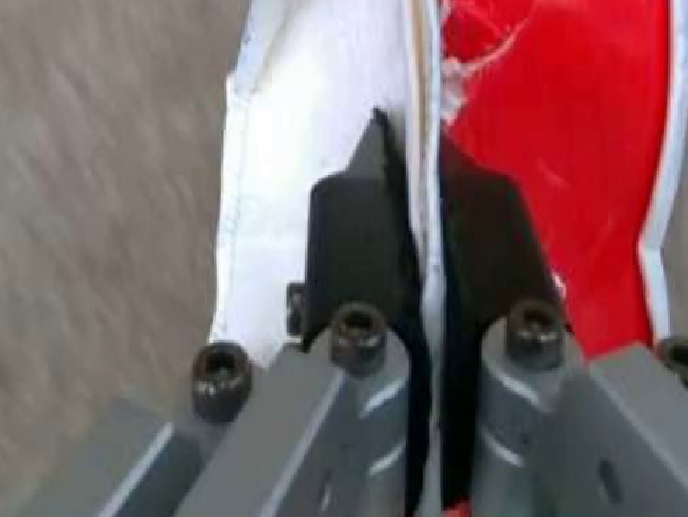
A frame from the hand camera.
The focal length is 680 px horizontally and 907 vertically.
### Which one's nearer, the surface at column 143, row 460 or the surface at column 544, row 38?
the surface at column 143, row 460

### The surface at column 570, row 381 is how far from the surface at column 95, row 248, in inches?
approximately 5.7in

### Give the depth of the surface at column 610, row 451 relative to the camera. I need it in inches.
approximately 3.2in

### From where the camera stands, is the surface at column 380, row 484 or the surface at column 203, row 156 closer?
the surface at column 380, row 484

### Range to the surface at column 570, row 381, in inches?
approximately 3.4in

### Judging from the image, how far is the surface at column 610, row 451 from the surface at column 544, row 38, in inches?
approximately 3.2in

